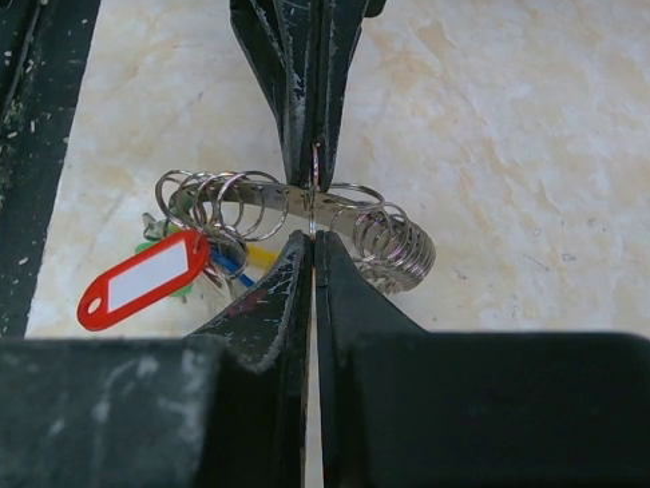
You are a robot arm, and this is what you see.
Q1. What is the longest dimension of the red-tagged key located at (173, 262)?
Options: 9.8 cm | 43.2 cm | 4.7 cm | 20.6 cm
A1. 4.7 cm

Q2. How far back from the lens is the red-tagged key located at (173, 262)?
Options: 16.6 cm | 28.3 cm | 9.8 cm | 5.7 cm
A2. 16.6 cm

